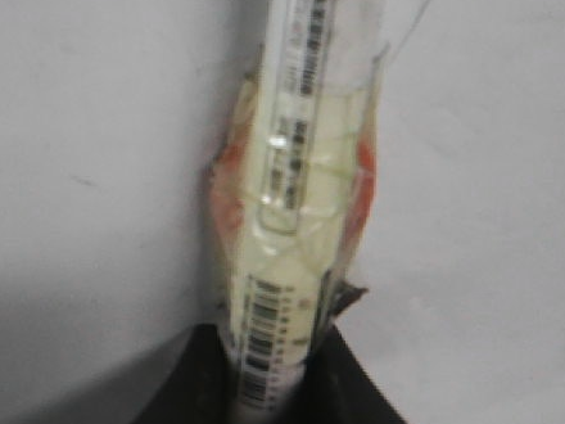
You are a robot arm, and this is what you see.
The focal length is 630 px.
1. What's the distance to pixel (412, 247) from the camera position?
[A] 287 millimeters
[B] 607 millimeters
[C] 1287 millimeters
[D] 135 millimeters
[D]
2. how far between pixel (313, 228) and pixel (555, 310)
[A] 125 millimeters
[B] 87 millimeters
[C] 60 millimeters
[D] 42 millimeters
[B]
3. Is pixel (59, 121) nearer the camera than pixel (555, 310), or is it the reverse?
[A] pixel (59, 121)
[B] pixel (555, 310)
[A]
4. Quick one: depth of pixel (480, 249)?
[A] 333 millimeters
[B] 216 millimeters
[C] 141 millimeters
[C]
